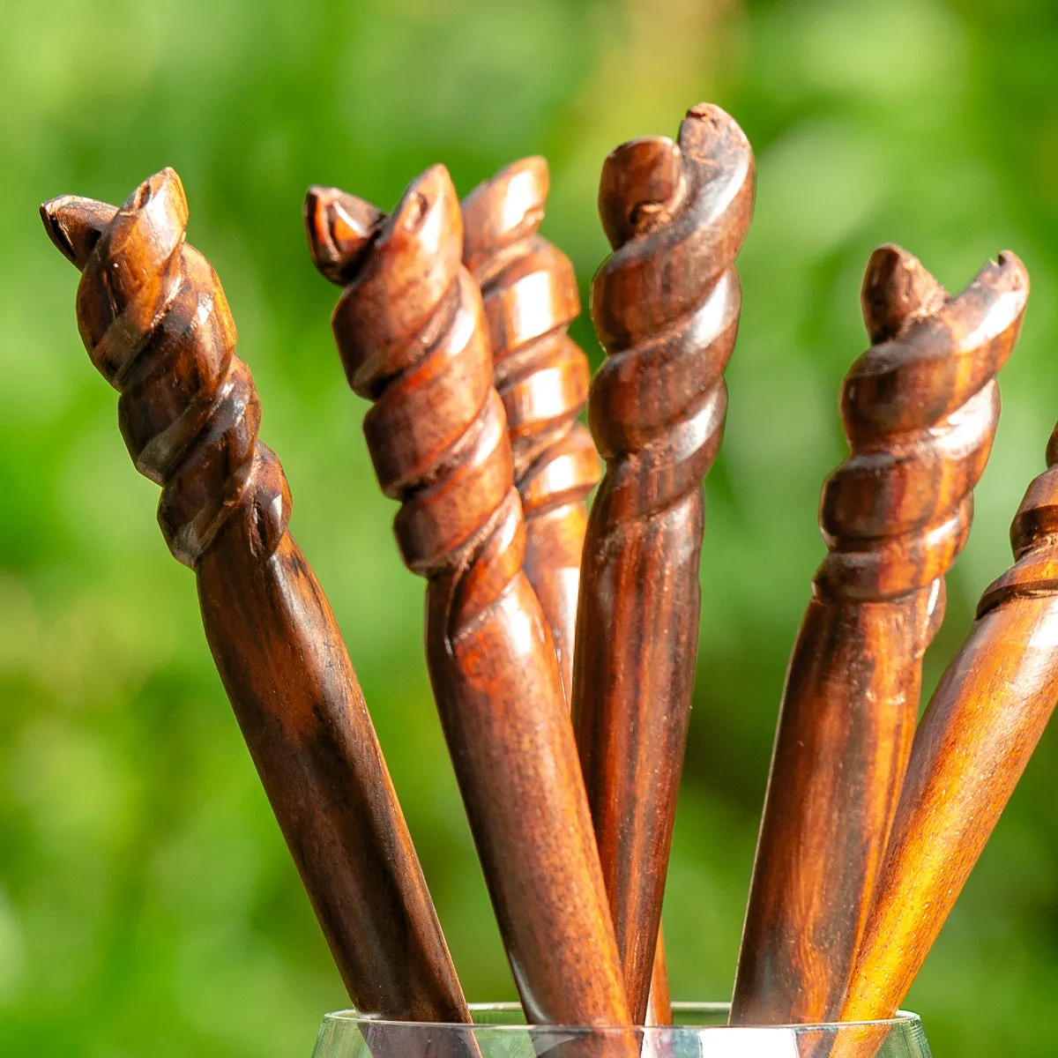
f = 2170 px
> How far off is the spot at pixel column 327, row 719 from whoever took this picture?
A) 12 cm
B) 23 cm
B) 23 cm
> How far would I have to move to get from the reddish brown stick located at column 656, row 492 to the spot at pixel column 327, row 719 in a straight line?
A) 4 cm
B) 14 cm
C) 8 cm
A) 4 cm
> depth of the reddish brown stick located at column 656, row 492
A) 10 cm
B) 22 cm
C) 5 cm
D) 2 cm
B) 22 cm
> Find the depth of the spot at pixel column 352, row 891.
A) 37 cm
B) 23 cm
B) 23 cm
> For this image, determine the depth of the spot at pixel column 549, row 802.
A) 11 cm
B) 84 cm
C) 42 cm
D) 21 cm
D) 21 cm
